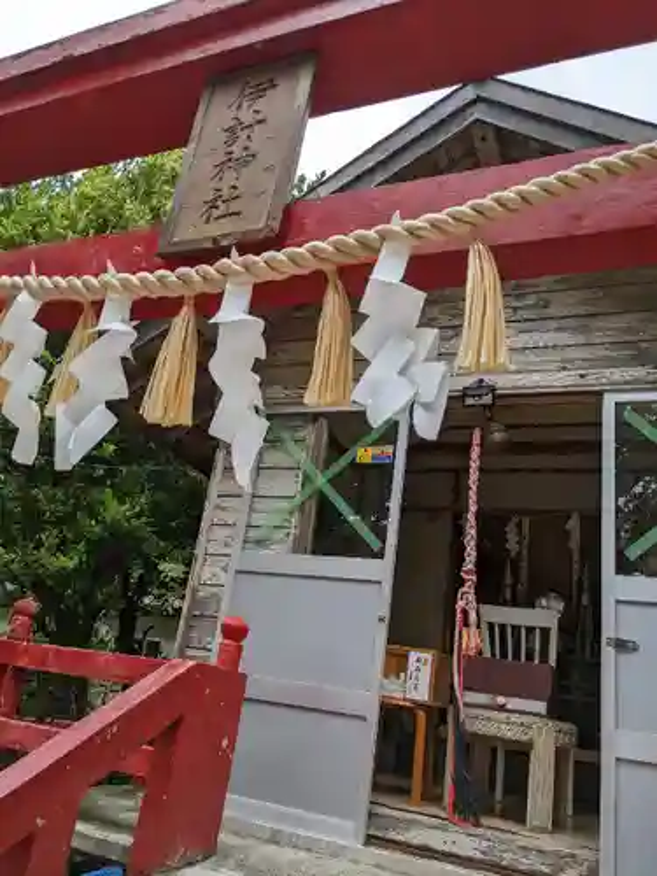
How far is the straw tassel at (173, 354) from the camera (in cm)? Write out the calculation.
Edge pixels: (185, 297), (174, 426)
Real size ≈ 28.0 cm
Size in the image = √((185 − 174)² + (426 − 297)²) = 129 px
Focal length ≈ 800 px
Depth = focal length × real size ÷ size in the image = 800 × 28.0 ÷ 129 = 173.6 cm
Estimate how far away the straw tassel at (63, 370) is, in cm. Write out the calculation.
Edge pixels: (91, 303), (52, 416)
Real size ≈ 27.7 cm
Size in the image = √((91 − 52)² + (416 − 303)²) = 120 px
Depth = focal length × real size ÷ size in the image = 800 × 27.7 ÷ 120 = 184.7 cm
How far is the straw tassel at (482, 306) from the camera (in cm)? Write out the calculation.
Edge pixels: (480, 240), (480, 373)
Real size ≈ 24.4 cm
Size in the image = 373 − 240 = 133 px
Depth = focal length × real size ÷ size in the image = 800 × 24.4 ÷ 133 = 146.8 cm
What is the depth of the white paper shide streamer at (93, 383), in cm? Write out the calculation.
Edge pixels: (123, 295), (67, 469)
Real size ≈ 39.9 cm
Size in the image = √((123 − 67)² + (469 − 295)²) = 183 px
Depth = focal length × real size ÷ size in the image = 800 × 39.9 ÷ 183 = 174.4 cm
